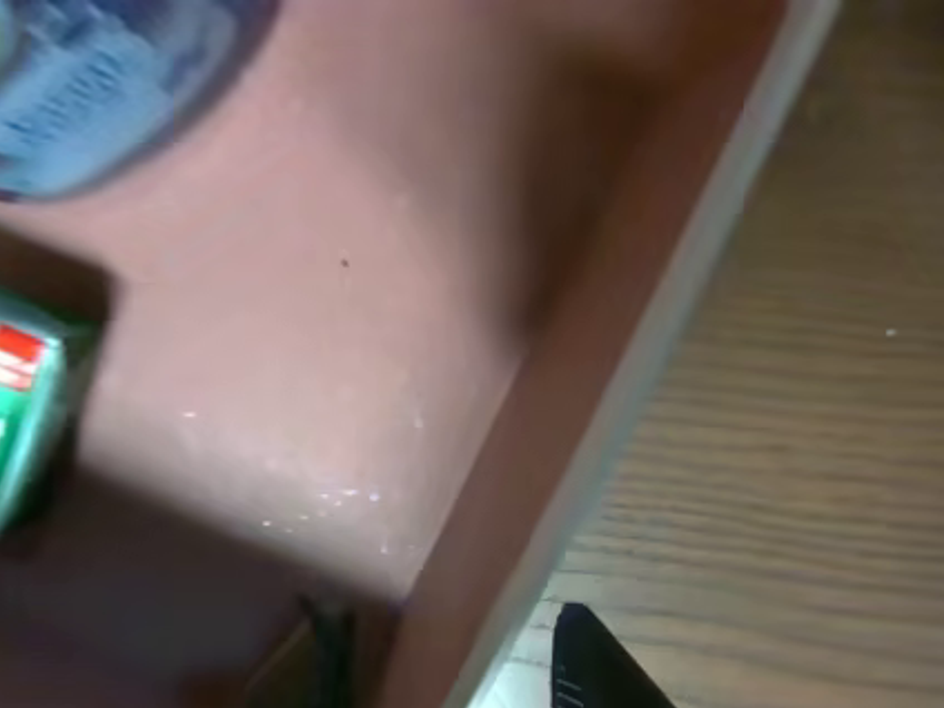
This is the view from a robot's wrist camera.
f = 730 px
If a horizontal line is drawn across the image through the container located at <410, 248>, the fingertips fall below it.
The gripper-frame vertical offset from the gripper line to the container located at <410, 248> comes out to 1.2 inches up.
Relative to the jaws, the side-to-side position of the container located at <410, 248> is 0.4 inches left.
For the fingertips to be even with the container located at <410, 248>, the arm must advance 4.0 inches.
